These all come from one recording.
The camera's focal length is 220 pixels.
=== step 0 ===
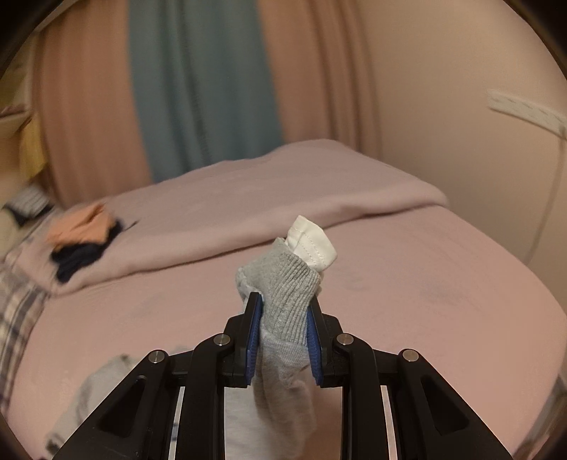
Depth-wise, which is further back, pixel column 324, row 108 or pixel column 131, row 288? Pixel column 324, row 108 is more distant.
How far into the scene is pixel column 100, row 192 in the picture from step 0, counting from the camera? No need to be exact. Maybe 1.04 metres.
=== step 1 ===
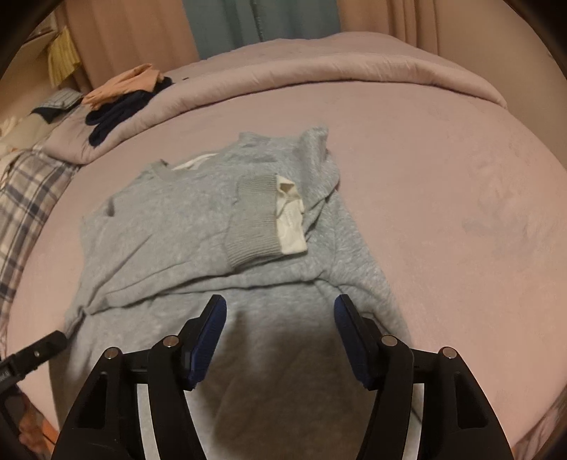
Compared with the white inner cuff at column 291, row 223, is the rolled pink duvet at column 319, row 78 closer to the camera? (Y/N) N.
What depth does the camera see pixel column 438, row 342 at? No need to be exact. It's about 0.11 metres away.
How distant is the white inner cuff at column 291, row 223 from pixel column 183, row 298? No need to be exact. Just about 0.11 metres.
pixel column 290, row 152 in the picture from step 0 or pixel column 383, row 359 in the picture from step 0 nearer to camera It's pixel column 383, row 359 in the picture from step 0.
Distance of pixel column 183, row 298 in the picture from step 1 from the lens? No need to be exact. I'd estimate 0.16 metres.
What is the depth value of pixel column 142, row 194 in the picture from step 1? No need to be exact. Estimated at 0.28 metres.
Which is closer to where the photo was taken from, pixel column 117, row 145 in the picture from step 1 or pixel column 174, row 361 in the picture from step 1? Looks like pixel column 174, row 361 in the picture from step 1.
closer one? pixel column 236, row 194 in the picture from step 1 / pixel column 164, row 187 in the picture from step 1 Looks like pixel column 236, row 194 in the picture from step 1.
